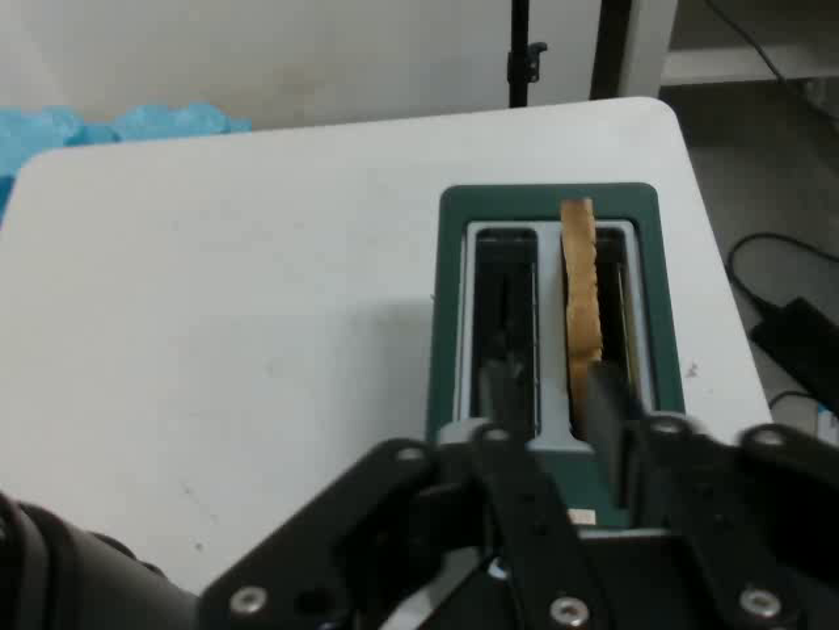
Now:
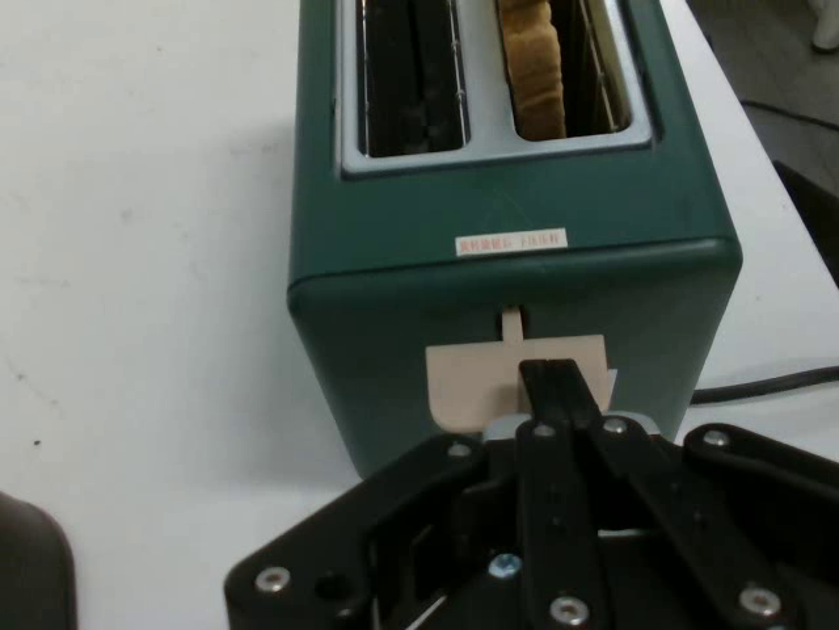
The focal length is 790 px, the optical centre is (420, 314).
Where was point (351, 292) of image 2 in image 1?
hidden
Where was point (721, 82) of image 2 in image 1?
[734, 313]
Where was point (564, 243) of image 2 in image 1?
[596, 519]
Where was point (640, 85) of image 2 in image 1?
[655, 407]
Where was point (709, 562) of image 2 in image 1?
on the gripper
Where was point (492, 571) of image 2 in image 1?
on the gripper
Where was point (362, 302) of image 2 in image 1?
hidden
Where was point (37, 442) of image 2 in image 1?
[198, 546]
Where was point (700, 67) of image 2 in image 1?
[719, 298]
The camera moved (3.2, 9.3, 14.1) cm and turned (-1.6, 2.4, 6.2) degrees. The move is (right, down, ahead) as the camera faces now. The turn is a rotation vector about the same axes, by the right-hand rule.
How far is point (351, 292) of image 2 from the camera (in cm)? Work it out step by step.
Match in image 1: hidden, so can't triangulate
Depth: about 22.1 cm
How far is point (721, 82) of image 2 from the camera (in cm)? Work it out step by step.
Match in image 1: (734, 313)
Lens distortion: small
Without the rotation = (734, 313) rotated by (1.6, -2.4, -6.2) degrees = (694, 260)
Parallax in y = 260 - 82 = 178 px
Pixels from centre = 260 - 314 = -54 px
Depth = (focal length * move down - pixels from centre * move ahead) / parallax = (790 * 9.3 - (-54) * 14.1) / 178 = (7347 - (-761.4)) / 178 = 8108.4 / 178 = 45.6 cm
